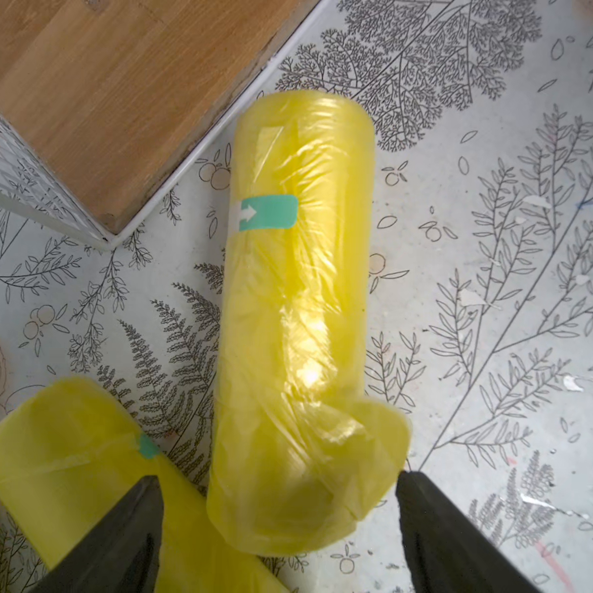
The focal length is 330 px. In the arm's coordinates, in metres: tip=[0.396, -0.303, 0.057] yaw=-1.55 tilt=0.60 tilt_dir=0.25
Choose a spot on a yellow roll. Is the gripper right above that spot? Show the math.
Yellow roll: at (68, 451)
Spot straight below the gripper: (277, 485)
Error right in the image ≈ -0.071 m
Error up in the image ≈ 0.004 m
Image right, in the arm's axes = (cos(yaw), sin(yaw)) = (cos(-1.55), sin(-1.55)) = (0.021, -1.000)
Image up, in the arm's axes = (-sin(yaw), cos(yaw)) = (1.000, 0.021)
Move = error right × image right + error up × image up = -0.071 × (0.021, -1.000) + 0.004 × (1.000, 0.021) = (0.003, 0.071) m
New position = tip + move = (0.396, -0.303) + (0.003, 0.071) = (0.399, -0.232) m
Distance to move = √(0.003² + 0.071²) = 0.071 m
Lined up (within 0.02 m)? 0.071 ≥ 0.02, so no
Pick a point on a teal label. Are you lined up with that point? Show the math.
Teal label: at (266, 211)
Spot straight below the gripper: (277, 485)
Error right in the image ≈ -0.004 m
Error up in the image ≈ 0.079 m
Image right, in the arm's axes = (cos(yaw), sin(yaw)) = (cos(-1.55), sin(-1.55)) = (0.021, -1.000)
Image up, in the arm's axes = (-sin(yaw), cos(yaw)) = (1.000, 0.021)
Move = error right × image right + error up × image up = -0.004 × (0.021, -1.000) + 0.079 × (1.000, 0.021) = (0.079, 0.006) m
New position = tip + move = (0.396, -0.303) + (0.079, 0.006) = (0.475, -0.297) m
Distance to move = √(0.079² + 0.006²) = 0.079 m
Lined up (within 0.02 m)? 0.079 ≥ 0.02, so no
